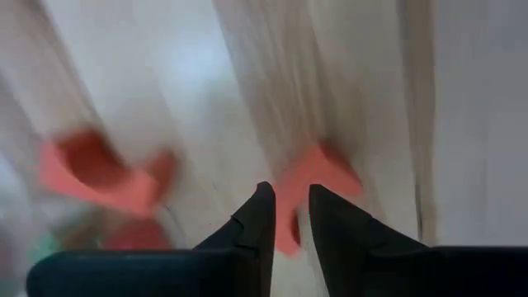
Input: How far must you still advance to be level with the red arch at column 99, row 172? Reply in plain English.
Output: The fingertips would draw even with the red arch at column 99, row 172 after a forward move of 46 millimetres.
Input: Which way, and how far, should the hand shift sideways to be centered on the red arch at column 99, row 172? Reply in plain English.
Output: The left-right offset of the red arch at column 99, row 172 with respect to the end effector is 109 millimetres to the left.
